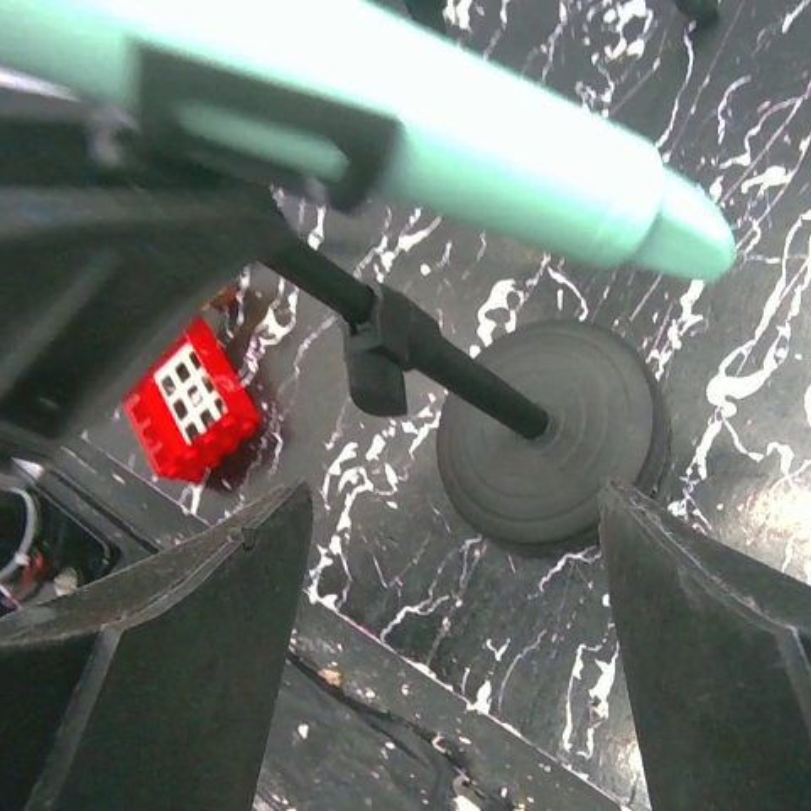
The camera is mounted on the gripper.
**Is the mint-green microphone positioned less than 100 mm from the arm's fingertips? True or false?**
True.

